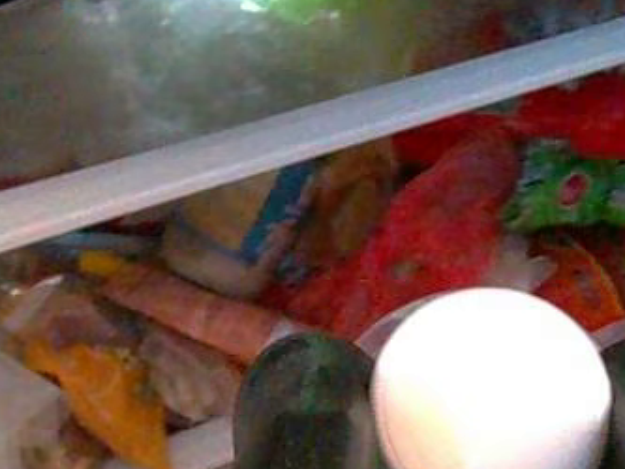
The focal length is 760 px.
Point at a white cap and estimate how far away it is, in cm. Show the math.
Position in the image: (488, 391)
Edges: (374, 413), (607, 413)
Size in the image = 607 - 374 = 233 px
Real size: about 2.7 cm
Distance from the camera = focal length * real size / size in the image = 760 * 2.7 / 233 = 8.8 cm
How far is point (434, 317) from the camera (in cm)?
9.1
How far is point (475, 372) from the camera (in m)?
0.09
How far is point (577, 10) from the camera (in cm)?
53.3
